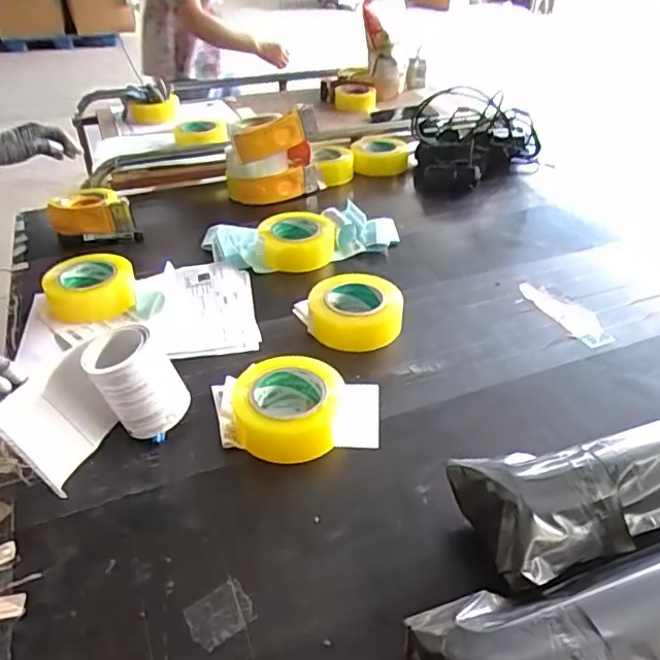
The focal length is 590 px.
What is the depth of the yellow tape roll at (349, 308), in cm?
81.3
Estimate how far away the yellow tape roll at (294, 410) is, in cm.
66.2
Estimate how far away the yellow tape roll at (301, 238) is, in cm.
98.1
